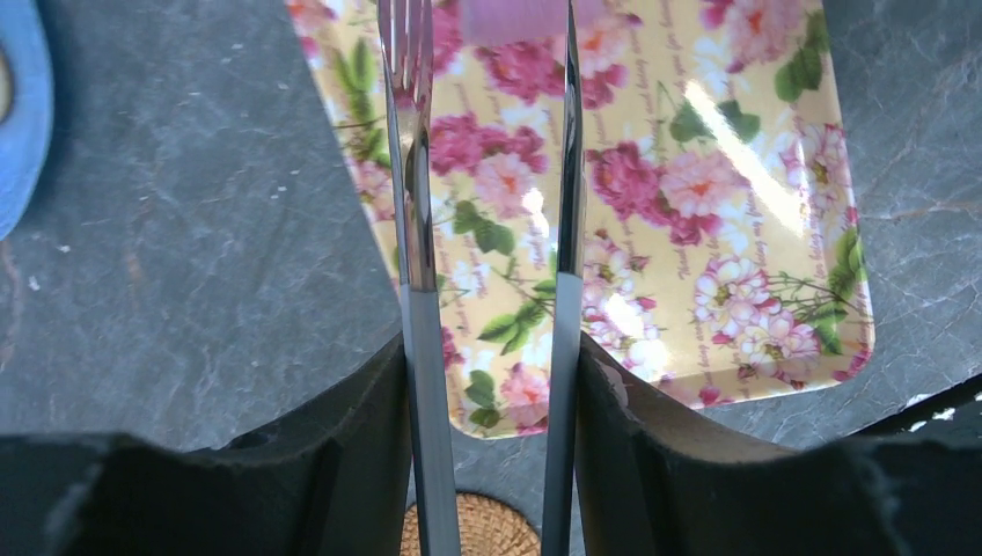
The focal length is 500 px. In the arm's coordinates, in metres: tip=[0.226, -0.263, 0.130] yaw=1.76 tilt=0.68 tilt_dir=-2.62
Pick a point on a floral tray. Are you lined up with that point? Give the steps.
Floral tray: pixel (727, 292)
Going straight down, the gripper lands at: (550, 262)
Offset right in the picture ≈ 0.084 m
Offset up in the picture ≈ -0.011 m
Picture right, in the arm's axes = (cos(yaw), sin(yaw)) = (cos(1.76), sin(1.76)) = (-0.188, 0.982)
Picture up, in the arm's axes = (-sin(yaw), cos(yaw)) = (-0.982, -0.188)
Move = offset right × picture right + offset up × picture up = 0.084 × (-0.188, 0.982) + (-0.011) × (-0.982, -0.188) = (-0.005, 0.085) m
New position = tip + move = (0.226, -0.263) + (-0.005, 0.085) = (0.221, -0.178) m
Length of the move = √((-0.005)² + 0.085²) = 0.085 m
Lined up (within 0.02 m)? 0.085 ≥ 0.02, so no
